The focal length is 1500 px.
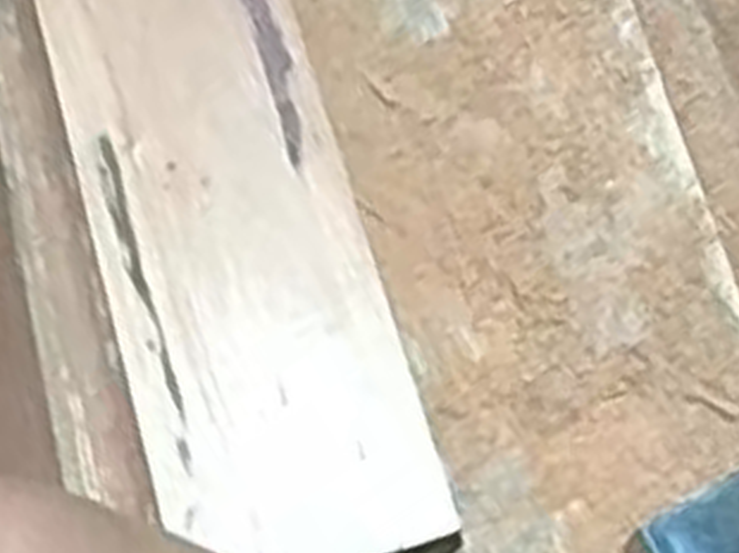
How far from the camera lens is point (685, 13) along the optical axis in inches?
35.28

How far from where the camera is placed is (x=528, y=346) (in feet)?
2.668

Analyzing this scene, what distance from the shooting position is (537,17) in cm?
88.2

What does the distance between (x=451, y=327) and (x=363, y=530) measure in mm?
144

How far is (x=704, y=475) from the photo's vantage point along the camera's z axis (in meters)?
0.779

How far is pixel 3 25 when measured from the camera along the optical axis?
911 millimetres

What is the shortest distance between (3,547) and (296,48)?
50.3 cm

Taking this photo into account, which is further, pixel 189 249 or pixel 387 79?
pixel 387 79

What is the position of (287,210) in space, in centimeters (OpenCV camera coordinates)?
(-4.3, -3.4, 79.2)

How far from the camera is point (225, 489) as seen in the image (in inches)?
29.09

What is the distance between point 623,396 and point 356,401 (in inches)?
5.89

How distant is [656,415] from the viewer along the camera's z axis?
79.1 centimetres

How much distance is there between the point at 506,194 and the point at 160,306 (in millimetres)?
204

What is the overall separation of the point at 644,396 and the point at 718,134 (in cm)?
17.4

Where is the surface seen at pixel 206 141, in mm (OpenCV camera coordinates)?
(-87, -72, 811)

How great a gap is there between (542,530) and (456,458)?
0.197 ft

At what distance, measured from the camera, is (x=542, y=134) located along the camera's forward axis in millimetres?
856

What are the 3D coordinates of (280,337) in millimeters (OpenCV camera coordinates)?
(-45, 31, 770)

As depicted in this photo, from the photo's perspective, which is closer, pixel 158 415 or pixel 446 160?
pixel 158 415

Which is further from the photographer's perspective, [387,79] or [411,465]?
[387,79]

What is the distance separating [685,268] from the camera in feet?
2.681
